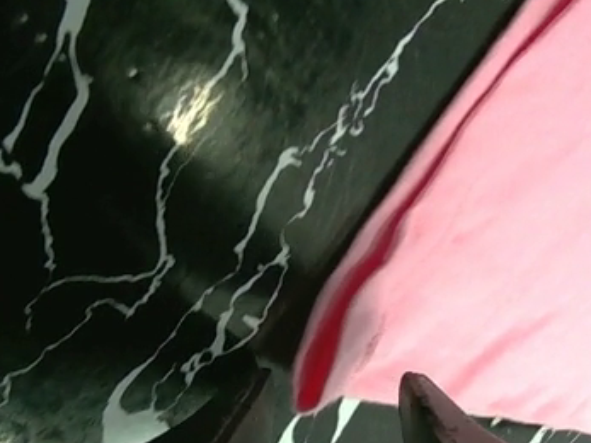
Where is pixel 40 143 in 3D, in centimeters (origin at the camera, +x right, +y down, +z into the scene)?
(-3.5, -1.0, 9.5)

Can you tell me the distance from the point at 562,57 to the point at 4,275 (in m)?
0.120

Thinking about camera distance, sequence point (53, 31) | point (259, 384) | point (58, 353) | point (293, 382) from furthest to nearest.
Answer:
1. point (293, 382)
2. point (259, 384)
3. point (58, 353)
4. point (53, 31)

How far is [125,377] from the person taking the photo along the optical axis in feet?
0.411

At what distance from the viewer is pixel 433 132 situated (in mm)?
139

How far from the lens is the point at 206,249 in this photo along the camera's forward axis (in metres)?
0.121

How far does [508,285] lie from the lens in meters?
0.188

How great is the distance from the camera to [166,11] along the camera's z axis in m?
0.096

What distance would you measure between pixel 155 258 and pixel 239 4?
43 millimetres

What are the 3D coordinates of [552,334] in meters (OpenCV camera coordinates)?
(0.090, 0.040, 0.225)

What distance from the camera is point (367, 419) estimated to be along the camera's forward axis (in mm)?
187

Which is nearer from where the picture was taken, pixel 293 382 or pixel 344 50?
pixel 344 50

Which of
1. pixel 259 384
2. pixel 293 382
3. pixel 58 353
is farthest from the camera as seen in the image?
pixel 293 382

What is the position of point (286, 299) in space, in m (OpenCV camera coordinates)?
(-0.002, 0.017, 0.140)

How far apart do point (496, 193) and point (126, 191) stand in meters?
0.092

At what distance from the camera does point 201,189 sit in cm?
11.4

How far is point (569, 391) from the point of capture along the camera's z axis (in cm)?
26.6

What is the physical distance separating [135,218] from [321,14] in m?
0.044

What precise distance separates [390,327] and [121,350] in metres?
0.070

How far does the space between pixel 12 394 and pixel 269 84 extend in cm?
6.8

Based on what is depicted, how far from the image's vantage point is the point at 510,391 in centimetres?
22.8

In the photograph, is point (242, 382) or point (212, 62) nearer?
point (212, 62)

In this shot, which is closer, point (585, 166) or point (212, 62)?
point (212, 62)
